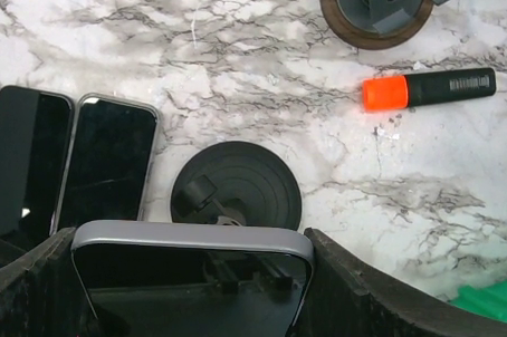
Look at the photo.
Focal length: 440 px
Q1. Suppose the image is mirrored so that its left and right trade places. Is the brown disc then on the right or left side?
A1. Left.

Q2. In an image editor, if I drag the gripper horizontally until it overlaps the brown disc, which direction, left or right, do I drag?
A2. Right.

